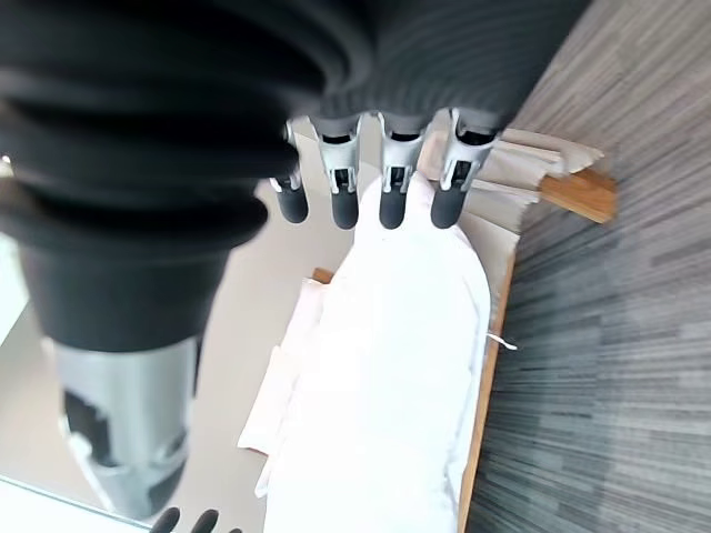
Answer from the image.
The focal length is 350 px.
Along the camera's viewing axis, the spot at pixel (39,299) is 72 mm out.
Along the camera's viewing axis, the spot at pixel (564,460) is 799 mm out.
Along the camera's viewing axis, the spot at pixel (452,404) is 695 mm out.
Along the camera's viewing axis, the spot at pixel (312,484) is 657 mm out.
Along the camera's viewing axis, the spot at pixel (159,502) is 116 mm out.
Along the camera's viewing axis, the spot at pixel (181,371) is 91 mm out.
